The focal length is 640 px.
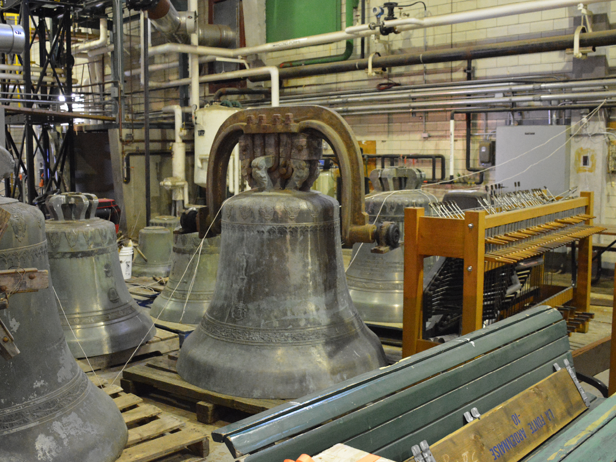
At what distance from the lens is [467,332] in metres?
4.17

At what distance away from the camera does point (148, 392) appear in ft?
14.5

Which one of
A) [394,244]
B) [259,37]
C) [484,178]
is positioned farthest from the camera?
[259,37]

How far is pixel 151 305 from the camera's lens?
20.2ft

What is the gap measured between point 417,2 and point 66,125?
28.0 ft

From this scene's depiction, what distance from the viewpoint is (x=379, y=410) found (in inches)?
88.2

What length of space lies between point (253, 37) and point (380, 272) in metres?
7.63

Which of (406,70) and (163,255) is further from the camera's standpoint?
(406,70)

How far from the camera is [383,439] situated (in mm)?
2268

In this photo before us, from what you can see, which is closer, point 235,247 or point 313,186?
point 235,247

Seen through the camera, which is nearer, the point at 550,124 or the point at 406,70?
the point at 550,124

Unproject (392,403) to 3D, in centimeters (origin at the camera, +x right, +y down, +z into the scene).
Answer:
(30, 62, 232)

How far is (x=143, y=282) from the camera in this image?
766cm

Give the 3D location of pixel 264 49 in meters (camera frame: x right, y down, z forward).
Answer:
(-0.78, -3.23, 11.35)

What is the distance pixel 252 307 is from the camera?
385 cm

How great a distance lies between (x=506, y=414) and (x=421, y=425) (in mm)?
470

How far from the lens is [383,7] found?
10170 millimetres

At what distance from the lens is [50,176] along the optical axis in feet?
42.6

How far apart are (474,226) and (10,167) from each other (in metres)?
2.69

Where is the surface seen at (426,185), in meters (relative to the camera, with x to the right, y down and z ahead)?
(1.88, -0.73, 10.23)

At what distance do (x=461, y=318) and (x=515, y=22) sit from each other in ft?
21.5

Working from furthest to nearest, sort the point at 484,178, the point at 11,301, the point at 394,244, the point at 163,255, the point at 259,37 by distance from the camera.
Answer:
the point at 259,37
the point at 484,178
the point at 163,255
the point at 394,244
the point at 11,301

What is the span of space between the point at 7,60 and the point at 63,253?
41.9 feet
